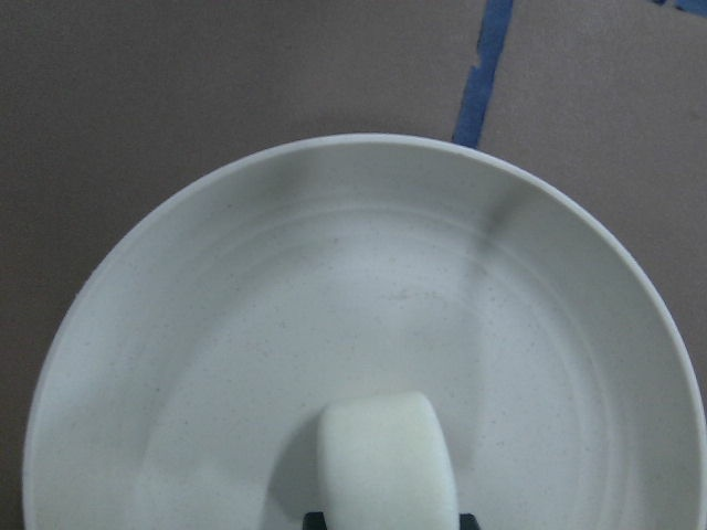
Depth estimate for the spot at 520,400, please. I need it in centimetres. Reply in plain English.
The spot at 520,400 is at a depth of 18.0 cm.
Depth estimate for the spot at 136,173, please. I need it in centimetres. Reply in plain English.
The spot at 136,173 is at a depth of 18.2 cm.
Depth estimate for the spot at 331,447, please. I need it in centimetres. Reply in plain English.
The spot at 331,447 is at a depth of 14.3 cm.
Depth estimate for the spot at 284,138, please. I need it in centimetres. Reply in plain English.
The spot at 284,138 is at a depth of 18.3 cm.
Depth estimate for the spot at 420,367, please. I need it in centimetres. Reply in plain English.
The spot at 420,367 is at a depth of 17.9 cm.
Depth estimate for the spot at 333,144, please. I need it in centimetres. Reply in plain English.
The spot at 333,144 is at a depth of 15.9 cm.
